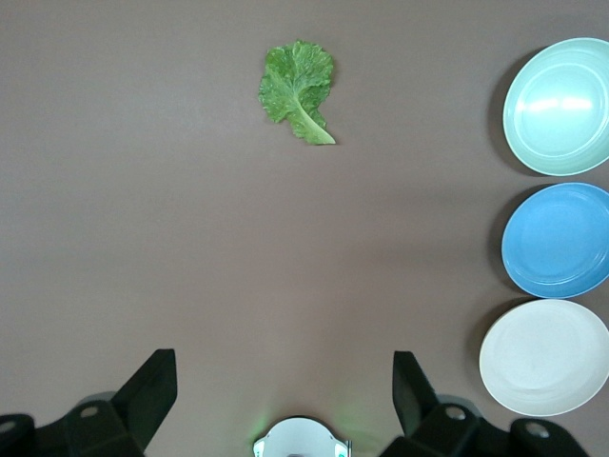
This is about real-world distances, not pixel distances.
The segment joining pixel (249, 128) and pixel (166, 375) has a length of 52 cm.
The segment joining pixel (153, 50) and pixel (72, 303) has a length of 48 cm.
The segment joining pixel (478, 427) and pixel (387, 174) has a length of 54 cm.
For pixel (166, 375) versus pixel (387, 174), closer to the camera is pixel (166, 375).
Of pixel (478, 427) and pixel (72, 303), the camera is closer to pixel (478, 427).
